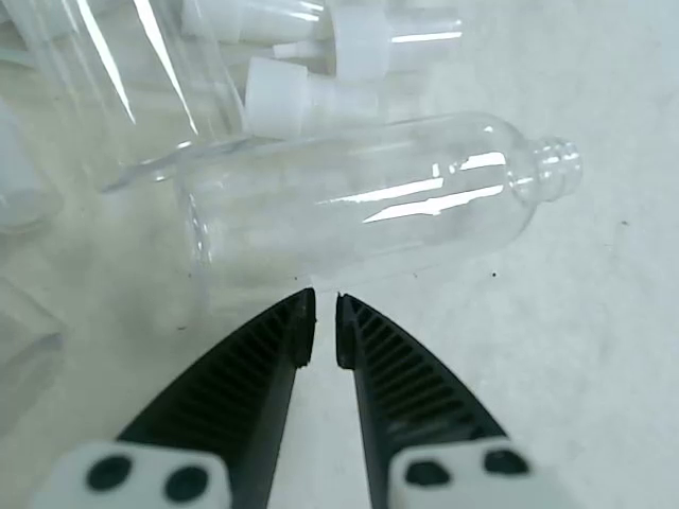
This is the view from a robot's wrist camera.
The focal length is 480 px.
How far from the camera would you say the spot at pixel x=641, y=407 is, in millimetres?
184
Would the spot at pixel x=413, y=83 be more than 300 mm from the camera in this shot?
Nope
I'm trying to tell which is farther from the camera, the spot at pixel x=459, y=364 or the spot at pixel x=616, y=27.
spot at pixel x=616, y=27
